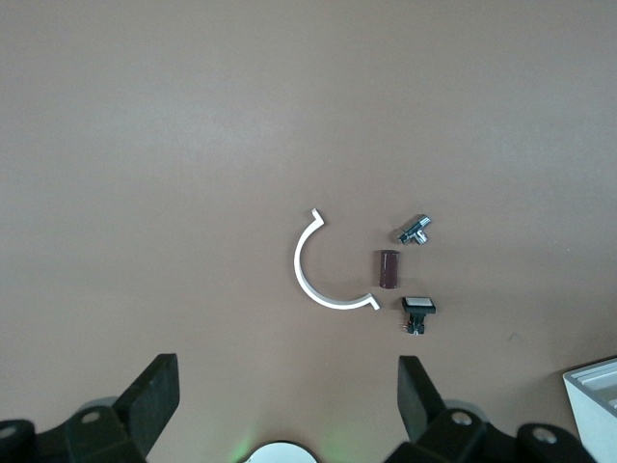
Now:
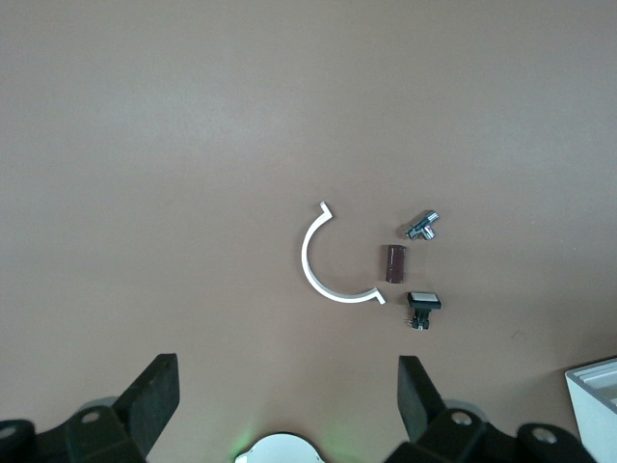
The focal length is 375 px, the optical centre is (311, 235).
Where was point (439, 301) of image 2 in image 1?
[433, 305]
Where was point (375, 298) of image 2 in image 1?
[369, 304]
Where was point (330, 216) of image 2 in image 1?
[322, 223]
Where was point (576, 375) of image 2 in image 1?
[574, 377]
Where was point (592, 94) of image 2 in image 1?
[580, 94]
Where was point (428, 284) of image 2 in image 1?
[422, 288]
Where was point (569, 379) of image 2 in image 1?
[567, 381]
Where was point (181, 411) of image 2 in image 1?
[179, 418]
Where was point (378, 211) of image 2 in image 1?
[370, 217]
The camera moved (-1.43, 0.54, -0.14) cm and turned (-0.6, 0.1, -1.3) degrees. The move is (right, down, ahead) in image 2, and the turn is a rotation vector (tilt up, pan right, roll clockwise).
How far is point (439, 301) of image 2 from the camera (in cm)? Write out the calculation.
In image 1: (433, 305)
Lens distortion: small
Corrected for the turn = (433, 305) rotated by (0.6, -0.1, 1.3) degrees = (430, 304)
Shift in x = 430 - 439 = -9 px, too small to triangulate
Estimated depth ≈ 62.1 cm
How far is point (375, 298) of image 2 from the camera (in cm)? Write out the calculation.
In image 1: (369, 304)
Lens distortion: small
Corrected for the turn = (369, 304) rotated by (0.6, -0.1, 1.3) degrees = (367, 301)
Shift in x = 367 - 375 = -8 px, too small to triangulate
Estimated depth ≈ 65.5 cm
